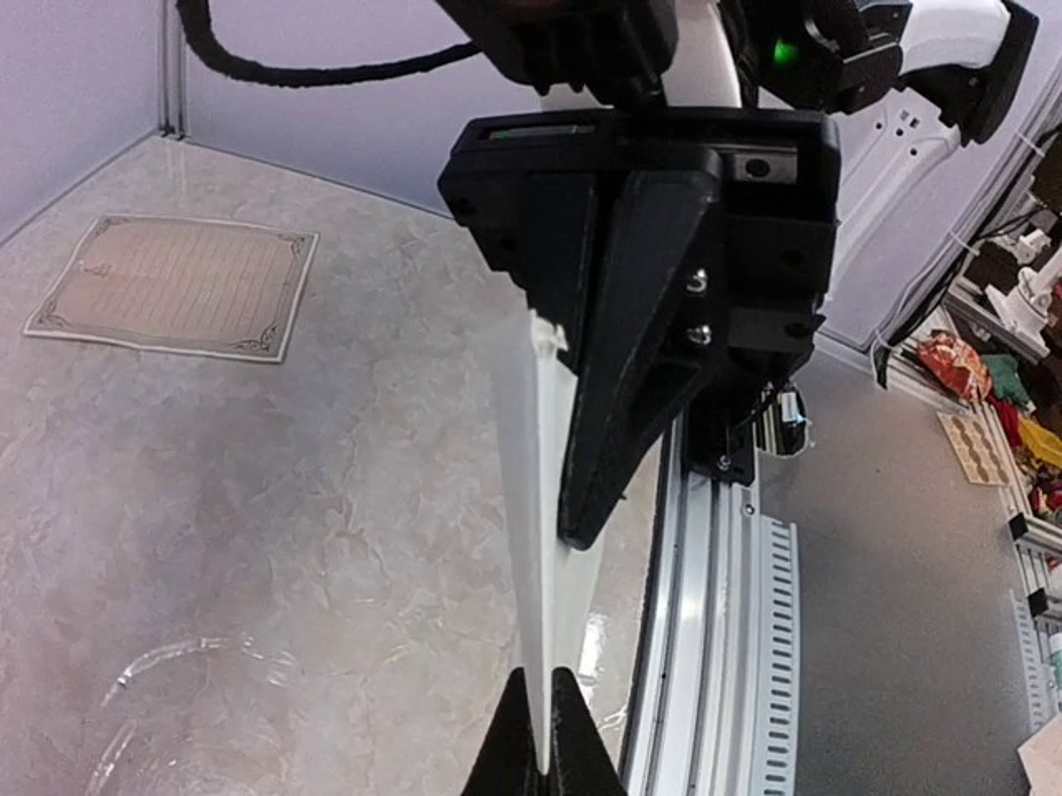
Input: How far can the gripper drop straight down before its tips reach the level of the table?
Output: 25.6 cm
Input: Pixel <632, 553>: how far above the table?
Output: 0.0 cm
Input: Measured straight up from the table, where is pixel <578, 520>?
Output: 26.4 cm
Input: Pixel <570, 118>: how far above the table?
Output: 30.5 cm
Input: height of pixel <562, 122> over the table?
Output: 30.3 cm
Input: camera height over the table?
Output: 35.7 cm
